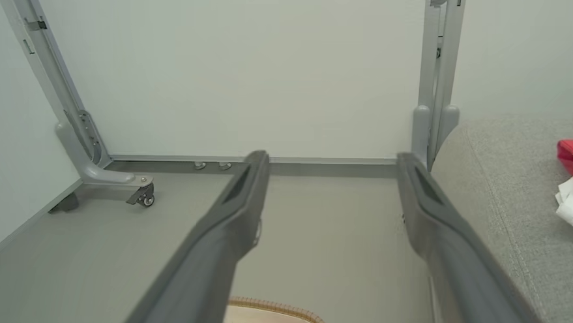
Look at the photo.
If I drew a straight line from point 291,8 to point 30,162, how long would it be, in centimeters?
=> Close to 73 centimeters.
For this image, determine the depth of point 568,171. I need it in centimeters.
=> About 31 centimeters from the camera.
If I drew a straight line from point 420,207 to point 380,73, how long would it be, in centimeters?
=> Just about 71 centimeters.
What is the distance between the camera and point 30,162, in centimeters?
=> It's roughly 83 centimeters from the lens.
Tell me: point 291,8 or point 420,207, which is nearer the camera?
=> Point 420,207 sits closer.
How far away from the viewer does point 234,51 sit, in centimeters?
=> Point 234,51 sits about 78 centimeters away.
